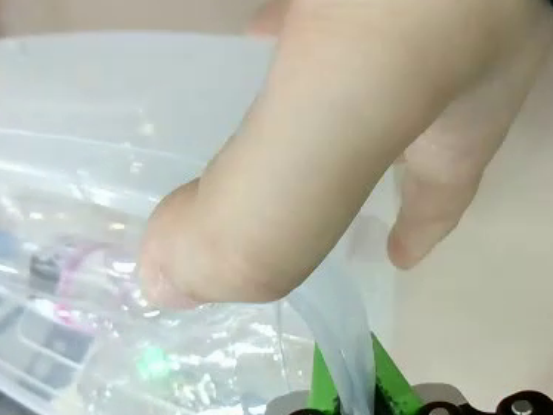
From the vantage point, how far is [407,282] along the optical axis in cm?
46.9

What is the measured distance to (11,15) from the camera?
0.486 m

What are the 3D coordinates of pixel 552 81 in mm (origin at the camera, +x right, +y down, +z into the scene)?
(181, -87, 320)

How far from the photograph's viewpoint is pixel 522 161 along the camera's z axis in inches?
14.19

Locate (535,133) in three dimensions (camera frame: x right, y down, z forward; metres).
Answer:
(0.180, -0.054, 0.345)

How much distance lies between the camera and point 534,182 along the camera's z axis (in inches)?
14.34

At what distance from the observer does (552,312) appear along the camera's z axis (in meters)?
0.419

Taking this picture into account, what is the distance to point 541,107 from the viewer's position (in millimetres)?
332

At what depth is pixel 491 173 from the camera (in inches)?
14.82

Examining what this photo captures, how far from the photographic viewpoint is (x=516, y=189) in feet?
1.228

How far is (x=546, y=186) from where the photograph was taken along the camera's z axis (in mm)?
362
